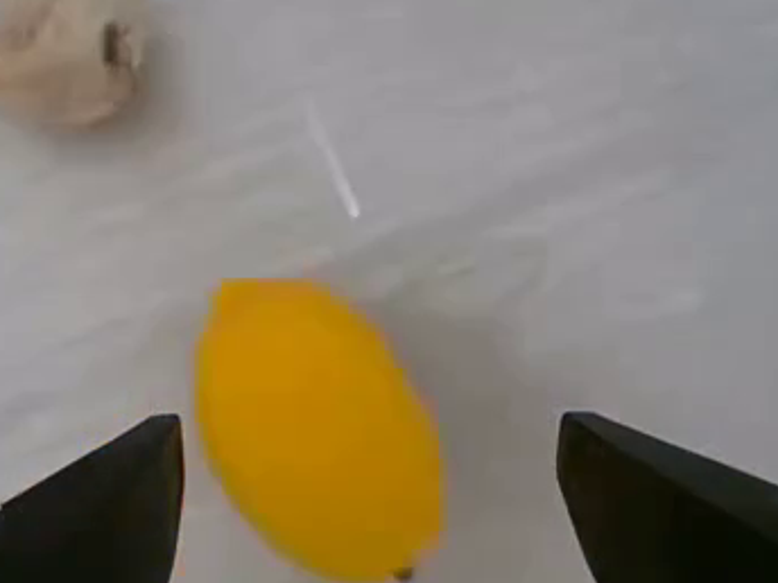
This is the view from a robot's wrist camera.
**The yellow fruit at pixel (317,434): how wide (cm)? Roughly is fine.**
4 cm

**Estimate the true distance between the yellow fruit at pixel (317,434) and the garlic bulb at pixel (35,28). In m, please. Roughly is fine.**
0.10 m

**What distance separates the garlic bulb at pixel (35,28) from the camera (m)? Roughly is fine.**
0.15 m

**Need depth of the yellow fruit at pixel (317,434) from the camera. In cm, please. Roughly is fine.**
14 cm

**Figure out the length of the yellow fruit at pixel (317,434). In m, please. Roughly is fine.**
0.07 m

